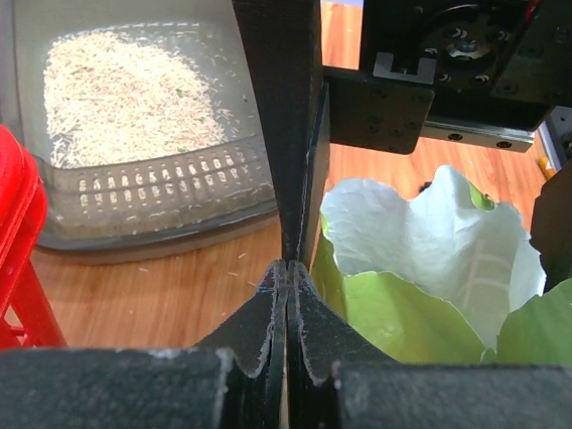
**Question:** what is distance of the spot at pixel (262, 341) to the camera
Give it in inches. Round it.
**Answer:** 3

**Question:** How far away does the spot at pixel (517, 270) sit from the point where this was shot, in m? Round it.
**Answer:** 0.13

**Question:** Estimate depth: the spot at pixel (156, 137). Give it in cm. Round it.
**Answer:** 44

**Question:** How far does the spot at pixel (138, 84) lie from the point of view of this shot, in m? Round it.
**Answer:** 0.47

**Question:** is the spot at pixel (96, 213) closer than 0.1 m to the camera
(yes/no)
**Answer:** No

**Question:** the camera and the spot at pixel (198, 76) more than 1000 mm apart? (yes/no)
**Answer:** No

